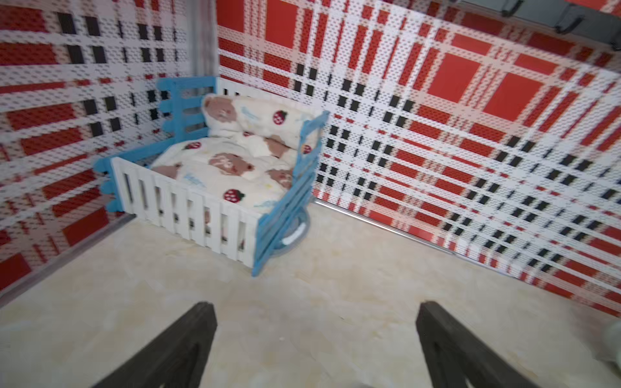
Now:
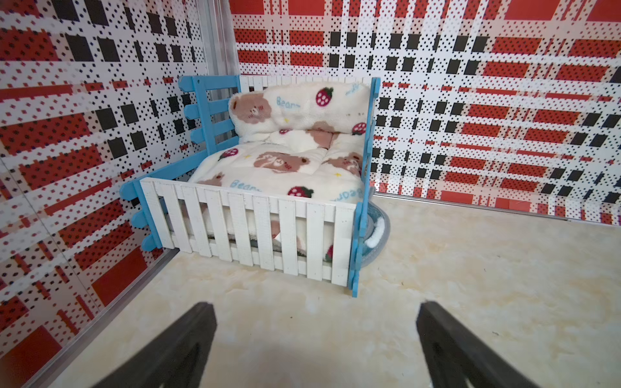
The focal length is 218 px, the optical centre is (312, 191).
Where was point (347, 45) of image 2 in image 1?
[309, 77]
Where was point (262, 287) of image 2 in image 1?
[193, 257]
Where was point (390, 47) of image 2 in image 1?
[342, 88]
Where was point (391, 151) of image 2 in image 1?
[335, 169]
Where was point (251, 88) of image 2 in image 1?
[226, 91]
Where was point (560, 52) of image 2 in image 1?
[463, 128]
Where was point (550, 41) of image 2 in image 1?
[457, 118]
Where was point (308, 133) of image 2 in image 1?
[266, 141]
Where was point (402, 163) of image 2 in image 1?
[343, 180]
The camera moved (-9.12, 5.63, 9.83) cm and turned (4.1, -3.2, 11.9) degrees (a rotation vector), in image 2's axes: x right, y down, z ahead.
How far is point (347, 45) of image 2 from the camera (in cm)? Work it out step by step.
Match in image 1: (309, 77)
Lens distortion: small, but non-square pixels can throw off triangulation
Depth ~ 40.6 cm
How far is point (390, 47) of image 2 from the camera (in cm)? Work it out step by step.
Match in image 1: (342, 88)
Lens distortion: small, but non-square pixels can throw off triangulation
Depth ~ 39.6 cm
